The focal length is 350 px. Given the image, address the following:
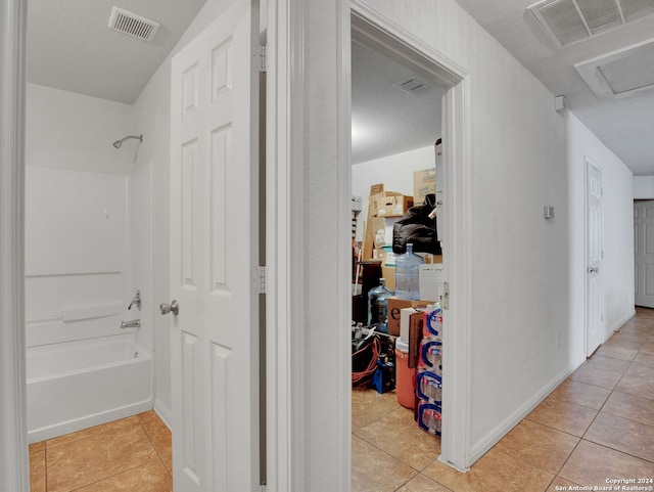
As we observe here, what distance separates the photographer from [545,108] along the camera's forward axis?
271 cm

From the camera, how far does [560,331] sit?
290 centimetres

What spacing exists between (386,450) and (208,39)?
2301 millimetres

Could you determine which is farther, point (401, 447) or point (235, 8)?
point (401, 447)

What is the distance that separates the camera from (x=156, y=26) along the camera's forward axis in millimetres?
2096

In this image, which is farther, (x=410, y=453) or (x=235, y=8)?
(x=410, y=453)

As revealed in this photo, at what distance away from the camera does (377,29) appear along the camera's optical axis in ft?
4.59

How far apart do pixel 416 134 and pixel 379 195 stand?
3.23 feet

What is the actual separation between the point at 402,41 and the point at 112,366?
2727 mm

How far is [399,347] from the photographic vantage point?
2.58m

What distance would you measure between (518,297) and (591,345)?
214cm

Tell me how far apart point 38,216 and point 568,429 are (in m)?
4.16

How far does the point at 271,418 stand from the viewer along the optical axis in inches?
45.7

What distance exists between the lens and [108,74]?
2.65 meters

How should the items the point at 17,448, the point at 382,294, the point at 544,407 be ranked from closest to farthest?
1. the point at 17,448
2. the point at 544,407
3. the point at 382,294

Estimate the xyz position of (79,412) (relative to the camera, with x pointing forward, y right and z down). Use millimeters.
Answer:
(2336, -1671, 1123)

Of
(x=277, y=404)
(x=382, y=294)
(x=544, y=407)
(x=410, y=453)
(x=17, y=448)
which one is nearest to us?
(x=17, y=448)

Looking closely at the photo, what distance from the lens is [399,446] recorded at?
209 centimetres

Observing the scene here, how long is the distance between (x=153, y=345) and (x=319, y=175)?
2175mm

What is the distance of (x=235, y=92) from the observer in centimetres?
124

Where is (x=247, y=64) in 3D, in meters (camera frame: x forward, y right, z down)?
(1.18, -0.27, -0.62)

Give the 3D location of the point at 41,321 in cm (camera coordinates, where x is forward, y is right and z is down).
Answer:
(282, -232, 62)

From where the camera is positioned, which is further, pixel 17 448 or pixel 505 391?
pixel 505 391
